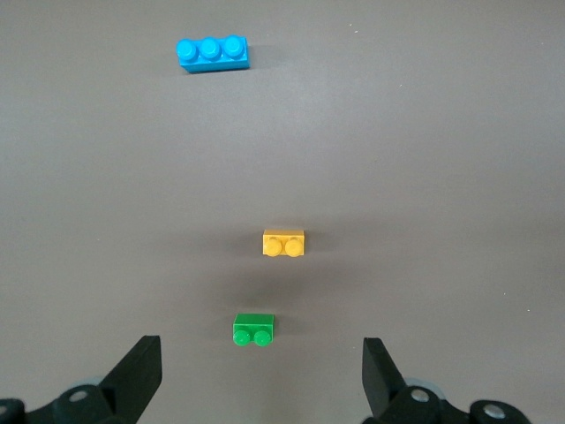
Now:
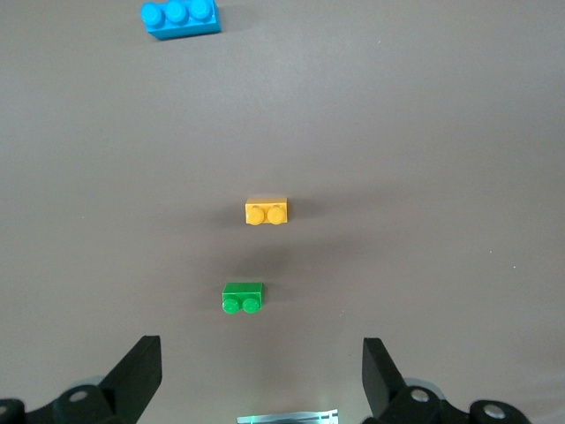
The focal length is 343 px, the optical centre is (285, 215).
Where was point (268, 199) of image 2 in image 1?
[286, 231]
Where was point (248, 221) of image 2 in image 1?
[265, 252]
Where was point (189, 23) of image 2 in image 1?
[221, 59]
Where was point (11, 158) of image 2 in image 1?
[34, 178]
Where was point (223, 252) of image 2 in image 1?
[237, 281]
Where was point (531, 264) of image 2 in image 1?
[546, 309]
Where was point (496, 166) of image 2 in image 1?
[511, 209]
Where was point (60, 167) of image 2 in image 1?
[81, 189]
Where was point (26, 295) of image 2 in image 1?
[32, 316]
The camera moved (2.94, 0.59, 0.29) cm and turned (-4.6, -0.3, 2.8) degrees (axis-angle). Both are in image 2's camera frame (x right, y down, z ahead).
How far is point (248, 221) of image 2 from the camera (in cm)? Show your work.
Same point in image 1: (265, 252)
Lens distortion: small
Without the rotation = (265, 252) rotated by (4.6, 0.3, -2.8) degrees = (268, 225)
Parallax in x = 268 - 248 = 20 px
Pixels from centre = 268 - 285 = -17 px
Depth = (focal length * move right - pixels from centre * move ahead) / parallax = (343 * 2.94 - (-17) * 0.29) / 20 = (1008.42 - (-4.93)) / 20 = 1013.35 / 20 = 50.7 cm
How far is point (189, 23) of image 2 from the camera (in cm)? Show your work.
Same point in image 1: (221, 59)
Lens distortion: small
Without the rotation = (221, 59) rotated by (4.6, 0.3, -2.8) degrees = (212, 28)
Parallax in x = 212 - 189 = 23 px
Pixels from centre = 212 - 285 = -73 px
Depth = (focal length * move right - pixels from centre * move ahead) / parallax = (343 * 2.94 - (-73) * 0.29) / 23 = (1008.42 - (-21.17)) / 23 = 1029.59 / 23 = 44.8 cm
